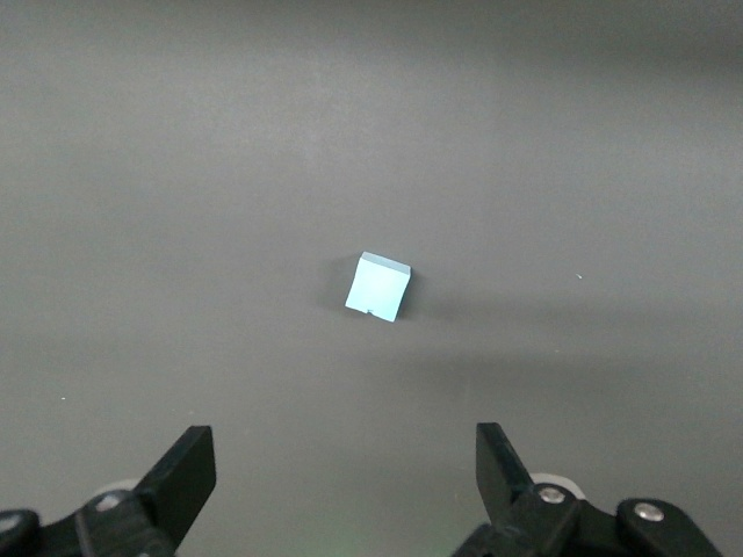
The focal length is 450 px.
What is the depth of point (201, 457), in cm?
14.2
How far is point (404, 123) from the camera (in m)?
0.532
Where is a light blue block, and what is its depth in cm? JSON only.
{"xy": [380, 281], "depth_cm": 51.7}
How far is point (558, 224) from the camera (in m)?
0.546
